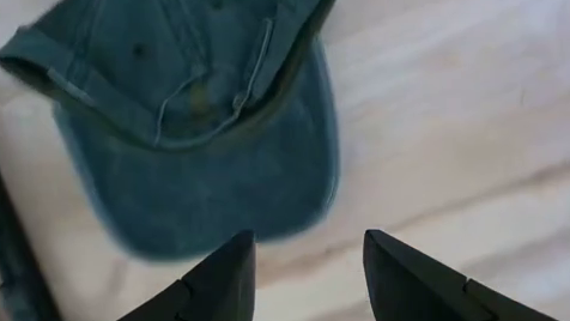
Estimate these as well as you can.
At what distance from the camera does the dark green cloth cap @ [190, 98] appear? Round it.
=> approx. 27 cm
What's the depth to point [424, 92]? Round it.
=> approx. 29 cm
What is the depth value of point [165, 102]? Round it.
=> approx. 27 cm
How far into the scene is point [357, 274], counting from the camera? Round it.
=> approx. 29 cm
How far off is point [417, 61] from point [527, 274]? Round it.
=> approx. 18 cm
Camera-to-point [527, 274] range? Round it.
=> approx. 29 cm
